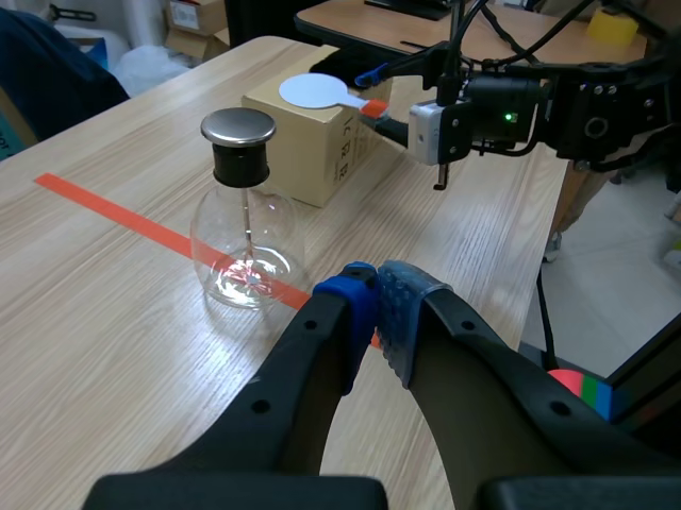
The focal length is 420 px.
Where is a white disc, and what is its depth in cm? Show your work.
Location: (305, 90)
Endpoints: (279, 90), (347, 90)
Apparent span = 347 - 279 = 68 px
Real span ≈ 6.9 cm
Depth = focal length * real span / apparent span = 420 * 6.9 / 68 = 42.6 cm
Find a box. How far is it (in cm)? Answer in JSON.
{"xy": [317, 148], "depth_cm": 40.9}
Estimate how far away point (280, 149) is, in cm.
43.2
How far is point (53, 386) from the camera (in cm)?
30.5
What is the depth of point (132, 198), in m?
0.453
